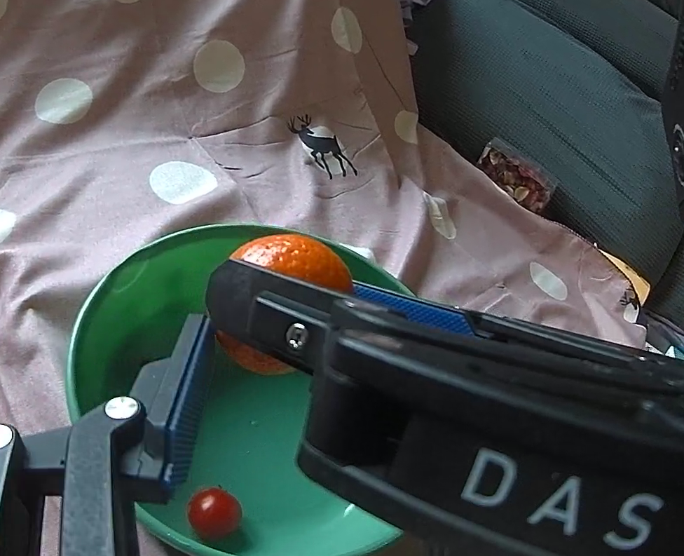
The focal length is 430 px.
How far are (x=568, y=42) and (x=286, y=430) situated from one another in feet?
2.59

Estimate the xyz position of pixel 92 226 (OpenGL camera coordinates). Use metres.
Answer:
(-0.203, 0.038, -0.308)

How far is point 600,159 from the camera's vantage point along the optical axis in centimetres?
57.2

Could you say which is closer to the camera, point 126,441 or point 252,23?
point 126,441

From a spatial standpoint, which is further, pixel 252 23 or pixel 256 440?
pixel 252 23

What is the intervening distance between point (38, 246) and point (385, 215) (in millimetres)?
363

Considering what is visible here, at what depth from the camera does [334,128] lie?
53.3cm

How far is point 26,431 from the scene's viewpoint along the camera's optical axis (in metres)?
0.17

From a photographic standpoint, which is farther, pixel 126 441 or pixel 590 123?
pixel 590 123

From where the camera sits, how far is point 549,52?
0.62 meters

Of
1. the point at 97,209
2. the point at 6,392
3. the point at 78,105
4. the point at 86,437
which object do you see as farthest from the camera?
the point at 78,105

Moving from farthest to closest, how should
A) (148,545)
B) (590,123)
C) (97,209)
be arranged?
(590,123) → (97,209) → (148,545)

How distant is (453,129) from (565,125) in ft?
0.63

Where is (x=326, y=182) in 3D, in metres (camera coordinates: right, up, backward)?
(-0.017, 0.108, -0.483)

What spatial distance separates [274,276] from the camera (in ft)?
0.31

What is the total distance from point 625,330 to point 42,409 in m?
0.62

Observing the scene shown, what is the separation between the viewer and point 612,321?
504mm

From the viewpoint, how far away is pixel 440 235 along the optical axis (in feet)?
1.65

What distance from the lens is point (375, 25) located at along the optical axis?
54.9cm

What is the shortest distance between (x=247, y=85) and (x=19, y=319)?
395mm

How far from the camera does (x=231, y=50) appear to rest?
0.47 meters

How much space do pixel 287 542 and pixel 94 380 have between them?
134 millimetres

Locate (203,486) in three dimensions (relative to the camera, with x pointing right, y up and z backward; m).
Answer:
(-0.072, -0.119, -0.212)
